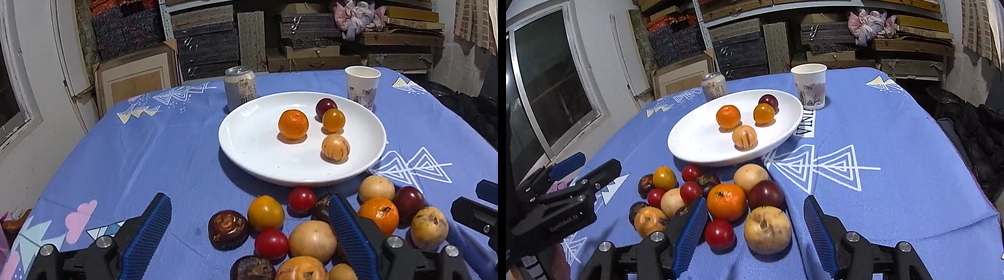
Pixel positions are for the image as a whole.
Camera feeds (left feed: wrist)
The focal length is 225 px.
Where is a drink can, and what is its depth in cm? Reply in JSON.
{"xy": [240, 92], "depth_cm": 42.8}
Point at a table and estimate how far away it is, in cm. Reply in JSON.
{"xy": [114, 160], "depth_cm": 36.7}
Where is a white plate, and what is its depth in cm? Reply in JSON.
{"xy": [253, 145], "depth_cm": 35.0}
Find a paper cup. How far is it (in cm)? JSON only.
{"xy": [362, 86], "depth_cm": 36.8}
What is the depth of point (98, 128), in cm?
48.7
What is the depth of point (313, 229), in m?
0.185
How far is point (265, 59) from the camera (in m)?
1.366
